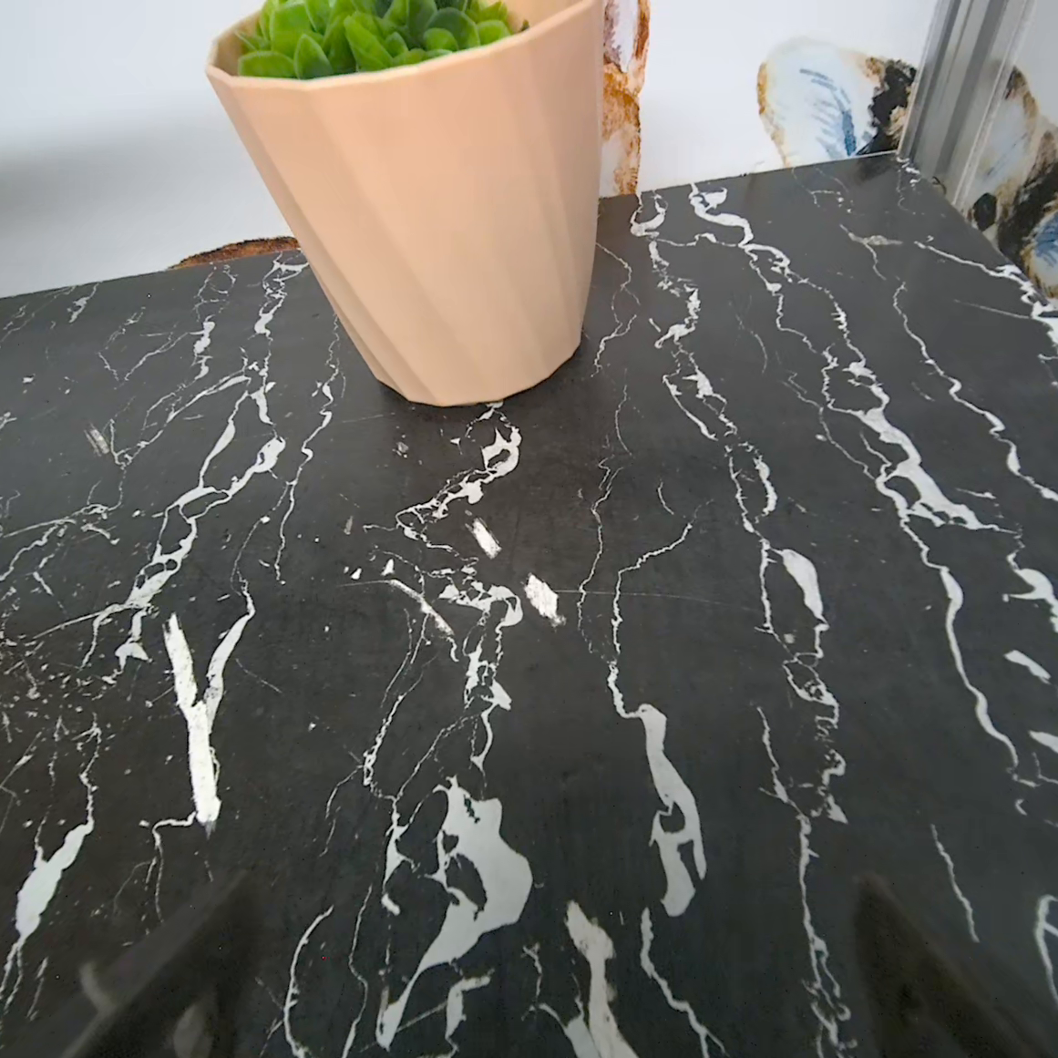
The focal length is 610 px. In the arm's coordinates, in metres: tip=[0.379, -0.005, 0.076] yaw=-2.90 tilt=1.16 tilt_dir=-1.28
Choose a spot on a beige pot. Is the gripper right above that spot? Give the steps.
Beige pot: at (428, 169)
Where the gripper would land: (592, 973)
Offset right in the image ~ -0.038 m
Offset up in the image ~ 0.180 m
Image right, in the arm's axes = (cos(yaw), sin(yaw)) = (cos(-2.90), sin(-2.90)) = (-0.971, -0.239)
Image up, in the arm's axes = (-sin(yaw), cos(yaw)) = (0.239, -0.971)
Move = offset right * image right + offset up * image up = -0.038 * (-0.971, -0.239) + 0.180 * (0.239, -0.971) = (0.080, -0.166) m
Goal = tip + move = (0.379, -0.005) + (0.080, -0.166) = (0.459, -0.171) m
Distance to move = sqrt(0.080**2 + (-0.166)**2) = 0.184 m
Lined up (within 0.02 m)? 0.184 >= 0.02, so no
